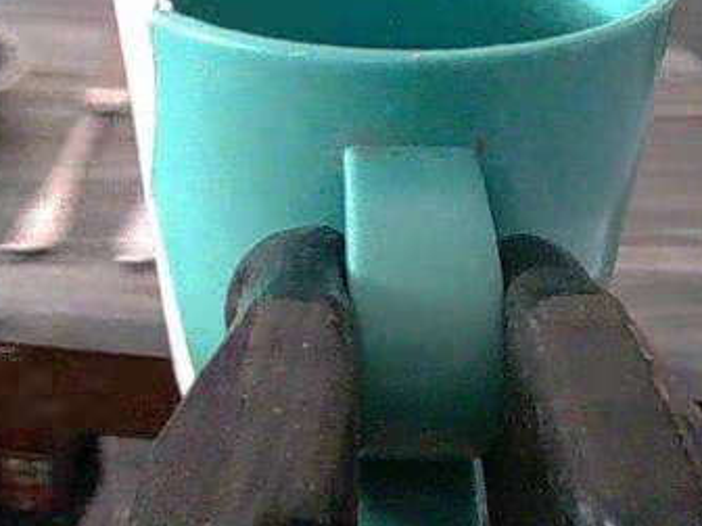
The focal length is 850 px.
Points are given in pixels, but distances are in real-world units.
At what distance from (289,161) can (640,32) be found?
45 millimetres

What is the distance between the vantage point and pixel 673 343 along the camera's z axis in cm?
29.6

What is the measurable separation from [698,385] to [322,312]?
0.250 meters

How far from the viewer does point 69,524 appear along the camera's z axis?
1067 mm

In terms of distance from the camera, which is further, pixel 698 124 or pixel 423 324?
pixel 698 124

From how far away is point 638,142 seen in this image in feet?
0.397

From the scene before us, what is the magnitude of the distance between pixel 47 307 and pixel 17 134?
0.133 m

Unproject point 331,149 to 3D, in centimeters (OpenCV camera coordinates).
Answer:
(-0.2, -1.3, 9.3)

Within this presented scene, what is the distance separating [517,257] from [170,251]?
5.5 centimetres

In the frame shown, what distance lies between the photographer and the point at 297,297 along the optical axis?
76 mm

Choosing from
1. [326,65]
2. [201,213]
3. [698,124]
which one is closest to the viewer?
[326,65]

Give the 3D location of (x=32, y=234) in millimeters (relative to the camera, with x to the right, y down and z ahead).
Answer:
(-119, -11, 311)

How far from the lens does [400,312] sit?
78 mm

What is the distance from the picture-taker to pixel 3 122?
0.388 m

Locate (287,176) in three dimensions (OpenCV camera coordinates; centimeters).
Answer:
(-0.7, -1.0, 9.6)

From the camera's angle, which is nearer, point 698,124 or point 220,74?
point 220,74

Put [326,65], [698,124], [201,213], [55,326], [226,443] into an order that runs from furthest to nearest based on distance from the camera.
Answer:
[698,124], [55,326], [201,213], [326,65], [226,443]

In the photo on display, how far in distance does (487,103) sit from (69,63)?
16.25 inches

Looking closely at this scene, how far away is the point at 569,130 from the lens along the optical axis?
0.330ft

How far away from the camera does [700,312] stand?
12.35 inches

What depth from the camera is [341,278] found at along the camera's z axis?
0.270ft

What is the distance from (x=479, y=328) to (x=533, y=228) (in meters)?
0.035

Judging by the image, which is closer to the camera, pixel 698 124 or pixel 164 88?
pixel 164 88
